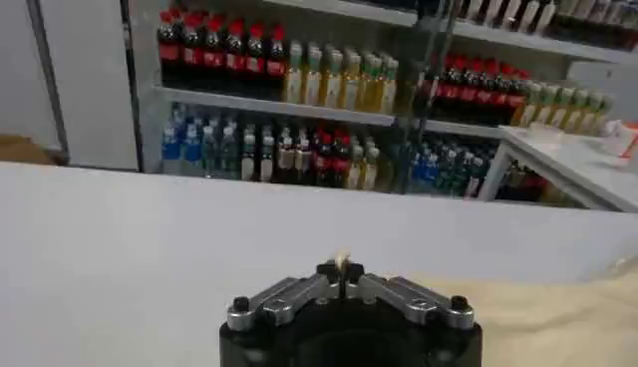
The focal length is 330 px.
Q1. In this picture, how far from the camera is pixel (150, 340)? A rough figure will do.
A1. about 26 cm

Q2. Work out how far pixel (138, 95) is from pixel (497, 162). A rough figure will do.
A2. about 127 cm

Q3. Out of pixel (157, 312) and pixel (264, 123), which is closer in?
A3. pixel (157, 312)

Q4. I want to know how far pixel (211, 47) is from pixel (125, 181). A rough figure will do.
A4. about 81 cm

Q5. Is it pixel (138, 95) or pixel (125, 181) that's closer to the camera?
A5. pixel (125, 181)

